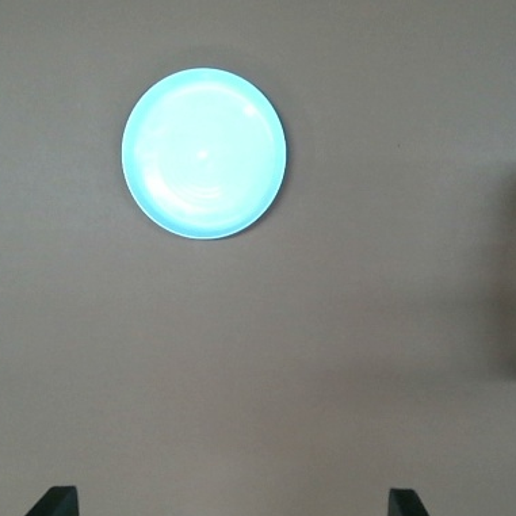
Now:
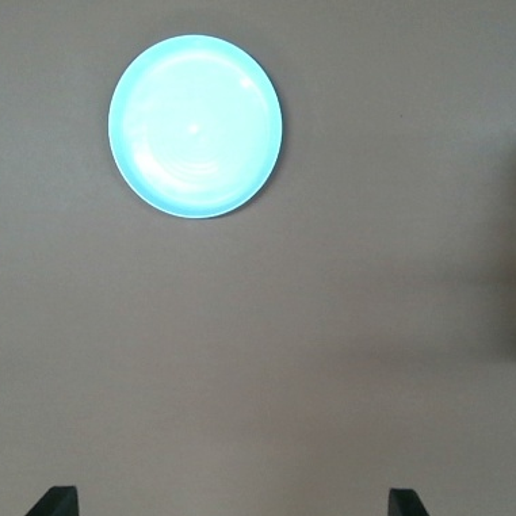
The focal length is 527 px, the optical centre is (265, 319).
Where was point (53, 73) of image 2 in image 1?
[70, 101]
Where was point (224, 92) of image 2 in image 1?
[231, 121]
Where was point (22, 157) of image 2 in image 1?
[38, 179]
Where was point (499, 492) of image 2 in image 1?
[493, 508]
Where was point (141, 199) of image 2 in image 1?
[151, 220]
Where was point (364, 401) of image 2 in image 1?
[363, 417]
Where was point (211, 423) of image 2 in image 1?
[214, 437]
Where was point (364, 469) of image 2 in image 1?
[363, 484]
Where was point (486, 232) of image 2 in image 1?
[480, 255]
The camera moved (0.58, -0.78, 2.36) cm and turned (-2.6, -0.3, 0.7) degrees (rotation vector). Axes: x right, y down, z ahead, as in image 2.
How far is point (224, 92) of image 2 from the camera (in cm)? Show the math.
Match in image 1: (231, 121)
Lens distortion: small
With the camera's turn undone = (231, 121) rotated by (2.6, 0.3, -0.7) degrees = (231, 94)
Disparity in x = 231 − 224 = 7 px, too small to triangulate
Estimated depth ≈ 55.8 cm
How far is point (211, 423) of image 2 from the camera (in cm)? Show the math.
Match in image 1: (214, 437)
Lens distortion: small
With the camera's turn undone = (214, 437) rotated by (2.6, 0.3, -0.7) degrees = (219, 413)
Disparity in y = 413 − 423 = -10 px
Pixels from centre = 413 − 319 = 94 px
Depth = (focal length × move down − pixels from centre × move ahead) / disparity = (527 × (-0.78) − 94 × 2.36) / (-10) = (-411.06 − 221.84) / (-10) = -632.9 / (-10) = 63.3 cm
